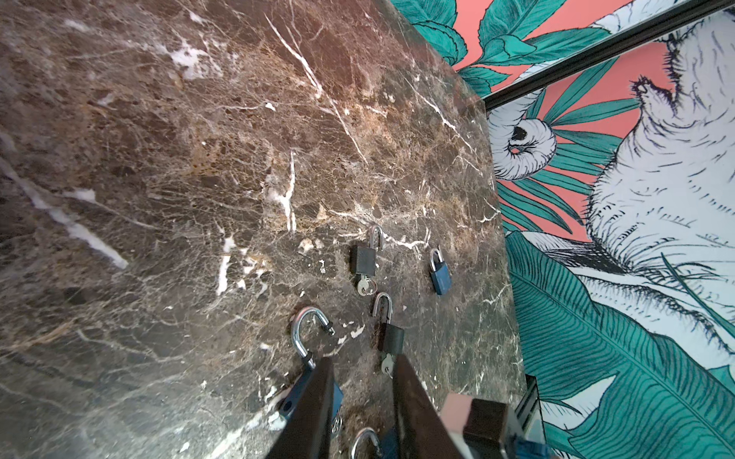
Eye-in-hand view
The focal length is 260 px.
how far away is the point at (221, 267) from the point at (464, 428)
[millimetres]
193 millimetres
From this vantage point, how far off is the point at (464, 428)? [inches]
6.6 inches
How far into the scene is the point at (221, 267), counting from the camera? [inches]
7.3 inches
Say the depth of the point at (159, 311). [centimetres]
15.7 centimetres
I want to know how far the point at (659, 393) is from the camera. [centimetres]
52.6 centimetres
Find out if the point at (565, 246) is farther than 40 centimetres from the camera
Yes
